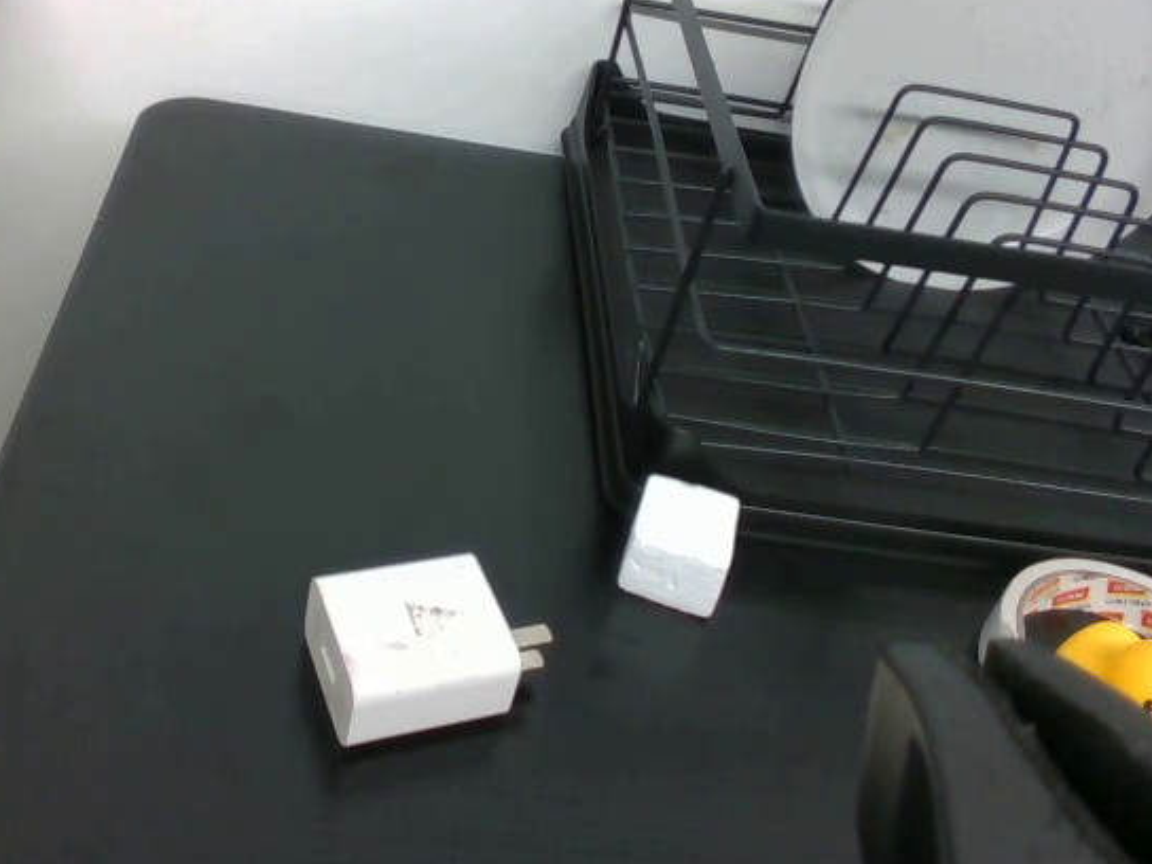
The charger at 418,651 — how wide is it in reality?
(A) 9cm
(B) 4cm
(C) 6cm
C
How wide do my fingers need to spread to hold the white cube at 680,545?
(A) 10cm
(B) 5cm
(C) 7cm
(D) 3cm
D
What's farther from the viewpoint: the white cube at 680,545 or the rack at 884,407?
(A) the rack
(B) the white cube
A
